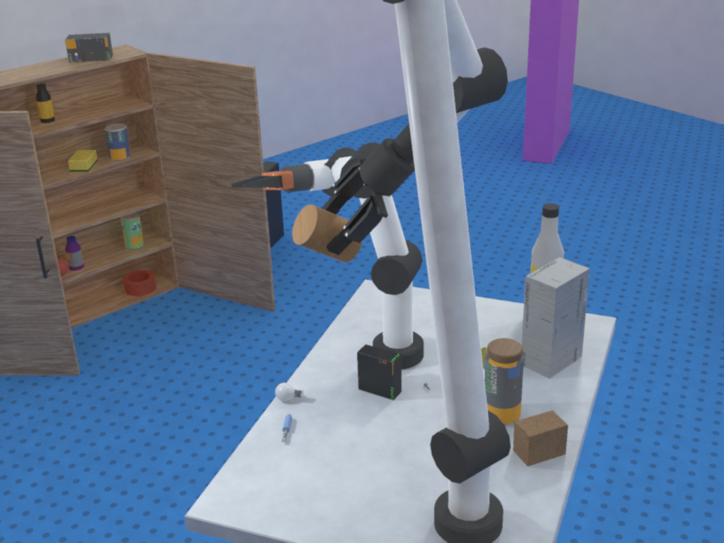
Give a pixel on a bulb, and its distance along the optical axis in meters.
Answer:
(287, 392), 1.670 meters

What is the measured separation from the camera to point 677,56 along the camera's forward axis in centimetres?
508.2

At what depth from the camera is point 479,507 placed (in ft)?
4.448

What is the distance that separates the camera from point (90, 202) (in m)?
3.461

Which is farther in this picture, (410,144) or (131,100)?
(131,100)

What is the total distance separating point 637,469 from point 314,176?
1401 millimetres

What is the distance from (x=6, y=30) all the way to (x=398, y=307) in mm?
2680

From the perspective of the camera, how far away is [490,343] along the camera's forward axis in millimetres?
1578

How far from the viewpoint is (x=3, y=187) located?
284.1cm

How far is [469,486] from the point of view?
4.380 feet

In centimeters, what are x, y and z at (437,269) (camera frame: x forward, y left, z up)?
(122.5, -9.4, 0.3)

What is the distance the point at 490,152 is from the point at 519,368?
10.833 feet

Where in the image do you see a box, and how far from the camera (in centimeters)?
[554, 316], 166.3 centimeters

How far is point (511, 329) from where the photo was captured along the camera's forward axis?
187.1 cm

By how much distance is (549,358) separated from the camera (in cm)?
170.6

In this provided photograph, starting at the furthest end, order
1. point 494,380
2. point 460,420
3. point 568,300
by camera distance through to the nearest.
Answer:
point 568,300 > point 494,380 > point 460,420

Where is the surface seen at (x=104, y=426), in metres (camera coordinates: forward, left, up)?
(2.903, 0.763, -0.459)

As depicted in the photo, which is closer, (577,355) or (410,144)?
(410,144)

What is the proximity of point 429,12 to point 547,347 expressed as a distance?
2.506 feet
